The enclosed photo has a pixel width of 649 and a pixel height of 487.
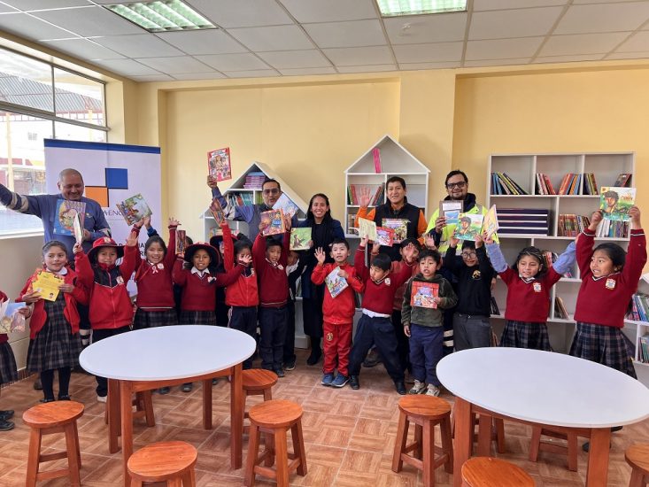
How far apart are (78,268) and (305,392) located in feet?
6.67

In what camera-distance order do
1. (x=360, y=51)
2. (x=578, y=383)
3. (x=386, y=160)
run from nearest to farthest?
1. (x=578, y=383)
2. (x=360, y=51)
3. (x=386, y=160)

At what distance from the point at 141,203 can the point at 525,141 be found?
4.08 metres

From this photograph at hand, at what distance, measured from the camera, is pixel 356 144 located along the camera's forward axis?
17.7 ft

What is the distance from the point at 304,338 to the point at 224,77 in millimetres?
3309

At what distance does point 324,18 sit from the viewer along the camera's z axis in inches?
143

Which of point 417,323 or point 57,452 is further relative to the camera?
point 417,323

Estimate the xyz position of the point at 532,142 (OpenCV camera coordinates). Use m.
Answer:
(2.32, -1.13, 4.93)

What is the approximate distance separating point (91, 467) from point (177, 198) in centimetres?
398

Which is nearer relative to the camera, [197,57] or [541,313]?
[541,313]

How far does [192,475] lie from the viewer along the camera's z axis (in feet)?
6.58

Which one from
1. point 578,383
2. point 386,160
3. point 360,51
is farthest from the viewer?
point 386,160

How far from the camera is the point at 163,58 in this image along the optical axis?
477cm

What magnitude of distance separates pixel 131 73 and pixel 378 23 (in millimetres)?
3269

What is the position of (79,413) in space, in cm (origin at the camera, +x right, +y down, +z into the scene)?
(-133, 92, 239)

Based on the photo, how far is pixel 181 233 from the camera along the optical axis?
3736 millimetres

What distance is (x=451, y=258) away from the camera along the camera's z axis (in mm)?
3645

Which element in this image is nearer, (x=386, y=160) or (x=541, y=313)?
(x=541, y=313)

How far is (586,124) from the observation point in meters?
4.80

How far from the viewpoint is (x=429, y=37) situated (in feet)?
13.1

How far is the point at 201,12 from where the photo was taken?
141 inches

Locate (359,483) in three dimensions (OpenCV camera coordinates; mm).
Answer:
(195, 1351, 2488)

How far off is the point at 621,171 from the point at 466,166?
5.11ft
